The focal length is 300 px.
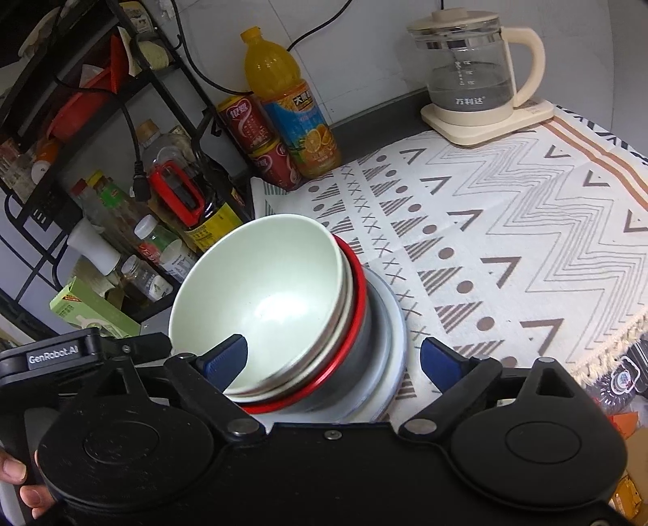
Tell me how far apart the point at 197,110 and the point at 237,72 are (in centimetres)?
9.8

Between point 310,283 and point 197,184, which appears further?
point 197,184

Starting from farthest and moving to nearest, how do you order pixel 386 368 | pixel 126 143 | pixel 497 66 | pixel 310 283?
pixel 126 143, pixel 497 66, pixel 310 283, pixel 386 368

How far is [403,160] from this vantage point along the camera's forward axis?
456mm

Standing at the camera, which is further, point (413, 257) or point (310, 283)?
point (413, 257)

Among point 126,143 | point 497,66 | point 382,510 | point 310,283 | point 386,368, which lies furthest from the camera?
point 126,143

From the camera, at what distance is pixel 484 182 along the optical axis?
14.31 inches

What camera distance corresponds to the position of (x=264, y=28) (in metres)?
0.39

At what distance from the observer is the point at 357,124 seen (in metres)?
0.54

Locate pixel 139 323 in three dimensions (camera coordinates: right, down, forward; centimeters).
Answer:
(-37.9, 11.0, 50.0)

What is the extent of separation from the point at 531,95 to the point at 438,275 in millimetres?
375

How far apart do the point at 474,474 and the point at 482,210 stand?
356mm

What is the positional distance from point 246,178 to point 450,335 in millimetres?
444

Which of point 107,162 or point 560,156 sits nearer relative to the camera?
point 560,156

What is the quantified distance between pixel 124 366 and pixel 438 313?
272 mm

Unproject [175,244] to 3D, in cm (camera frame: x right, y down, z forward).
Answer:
(-25.9, -3.8, 45.2)

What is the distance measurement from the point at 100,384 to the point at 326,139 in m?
0.49

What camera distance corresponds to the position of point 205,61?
399mm

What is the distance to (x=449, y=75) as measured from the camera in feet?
1.17

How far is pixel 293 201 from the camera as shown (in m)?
0.50

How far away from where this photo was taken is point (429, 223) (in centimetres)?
36.2

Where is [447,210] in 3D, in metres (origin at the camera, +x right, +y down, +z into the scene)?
(0.147, -0.074, 0.362)

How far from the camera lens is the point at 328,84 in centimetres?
49.0
